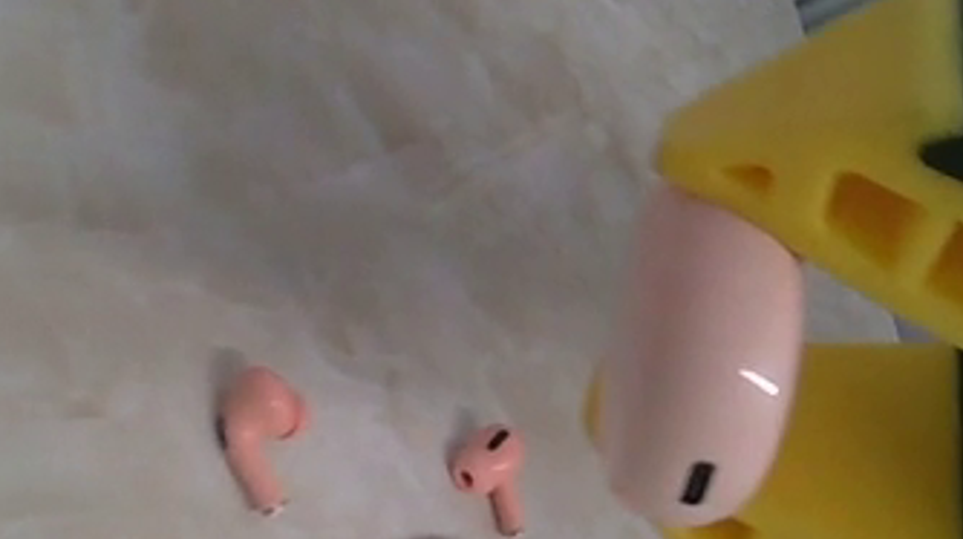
Query: Panning which way, right or left, would bring the salmon-pink charging case at <699, 373> through the centre of the view before it exits?
Result: Right
Query: Does the salmon-pink charging case at <699, 373> fall inside the right half of the frame?
Result: Yes
